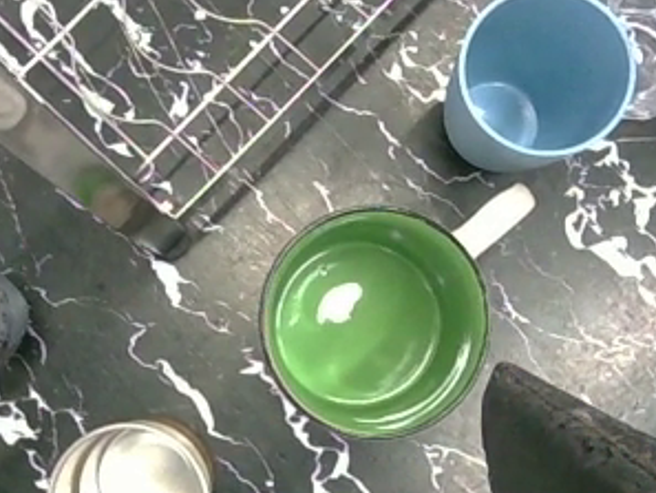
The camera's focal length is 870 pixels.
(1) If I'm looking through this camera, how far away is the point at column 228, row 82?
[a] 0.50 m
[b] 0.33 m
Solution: [a] 0.50 m
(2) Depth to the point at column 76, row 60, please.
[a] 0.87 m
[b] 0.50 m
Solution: [b] 0.50 m
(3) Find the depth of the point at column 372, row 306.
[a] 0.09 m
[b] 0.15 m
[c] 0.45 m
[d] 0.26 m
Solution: [c] 0.45 m
